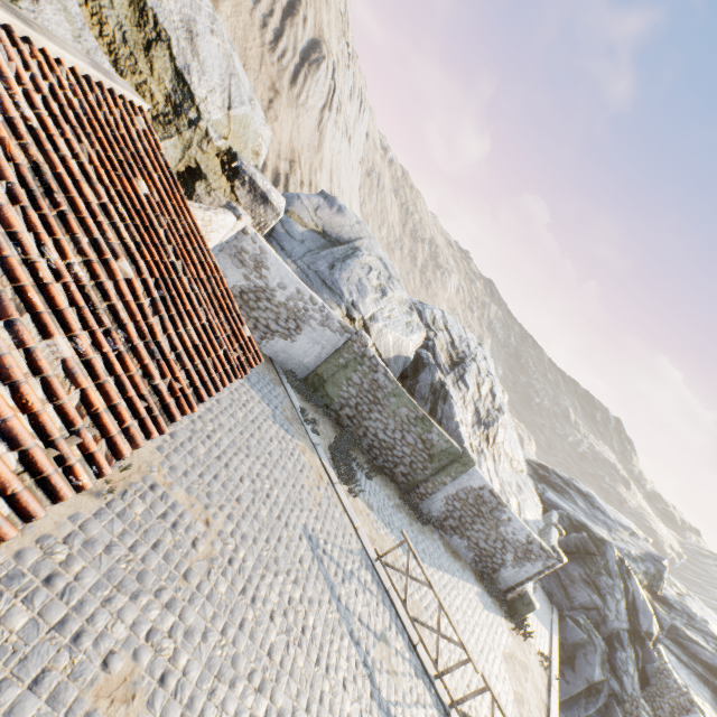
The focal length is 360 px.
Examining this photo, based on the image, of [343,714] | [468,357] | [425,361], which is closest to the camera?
[343,714]

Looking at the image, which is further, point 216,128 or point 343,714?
point 216,128

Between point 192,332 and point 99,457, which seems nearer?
point 99,457

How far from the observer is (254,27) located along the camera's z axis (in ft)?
92.1

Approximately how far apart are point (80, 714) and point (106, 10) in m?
13.7

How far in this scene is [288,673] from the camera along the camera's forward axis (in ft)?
20.3

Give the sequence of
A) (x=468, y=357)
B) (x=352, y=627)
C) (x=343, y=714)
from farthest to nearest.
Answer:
(x=468, y=357), (x=352, y=627), (x=343, y=714)

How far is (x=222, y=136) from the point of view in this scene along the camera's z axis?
38.8ft

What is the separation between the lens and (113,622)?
4812 mm

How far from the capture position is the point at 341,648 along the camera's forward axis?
7379mm

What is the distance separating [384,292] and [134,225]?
13191 millimetres

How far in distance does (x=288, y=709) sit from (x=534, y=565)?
12.9m

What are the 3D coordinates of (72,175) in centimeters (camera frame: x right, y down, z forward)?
(-289, -185, 362)

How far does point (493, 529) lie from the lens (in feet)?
48.5

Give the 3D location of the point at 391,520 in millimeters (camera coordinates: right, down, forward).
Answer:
(1161, 5687, 12594)

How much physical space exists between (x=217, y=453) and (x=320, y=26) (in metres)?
44.2

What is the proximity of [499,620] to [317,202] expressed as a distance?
19516 millimetres

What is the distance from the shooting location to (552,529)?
19.5 m

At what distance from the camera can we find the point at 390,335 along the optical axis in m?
15.9

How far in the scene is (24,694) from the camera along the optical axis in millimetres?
3832

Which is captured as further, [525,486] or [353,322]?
[525,486]

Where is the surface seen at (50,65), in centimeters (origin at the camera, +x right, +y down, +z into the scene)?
(-333, -317, 388)

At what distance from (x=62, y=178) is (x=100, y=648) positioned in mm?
5521
